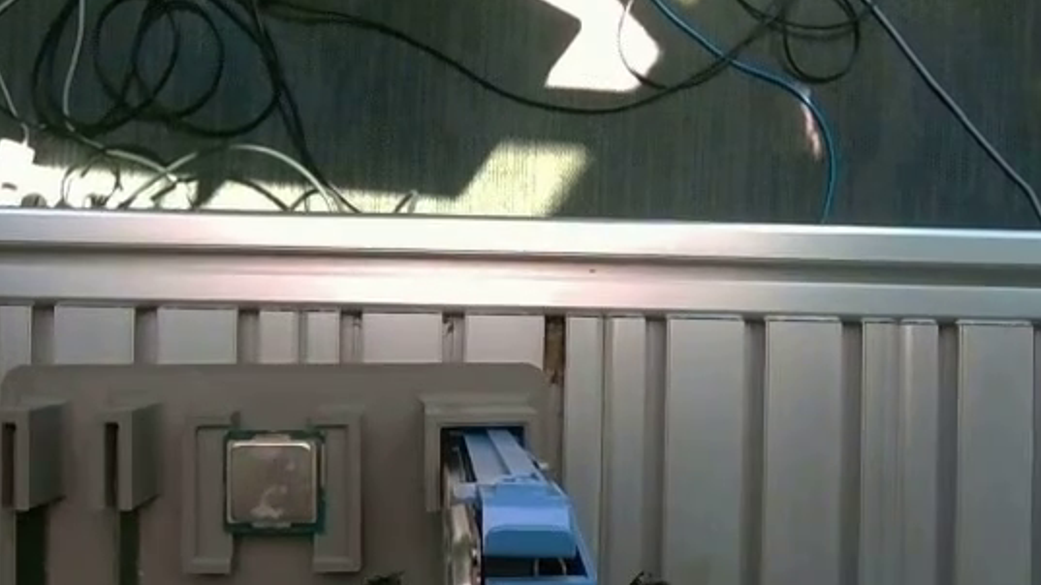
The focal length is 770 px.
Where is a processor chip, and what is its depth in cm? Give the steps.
Pixel: (270, 465)
Edges: (273, 432), (273, 529)
Size in the image = 529 - 432 = 97 px
Physical size: about 3.5 cm
Distance from the camera = focal length * physical size / size in the image = 770 * 3.5 / 97 = 27.8 cm
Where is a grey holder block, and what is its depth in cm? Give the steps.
Pixel: (338, 547)
Edges: (335, 407), (335, 572)
Size in the image = 572 - 407 = 165 px
Physical size: about 5.9 cm
Distance from the camera = focal length * physical size / size in the image = 770 * 5.9 / 165 = 27.5 cm
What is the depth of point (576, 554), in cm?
14.6
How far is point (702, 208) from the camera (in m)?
1.125
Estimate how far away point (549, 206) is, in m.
1.120
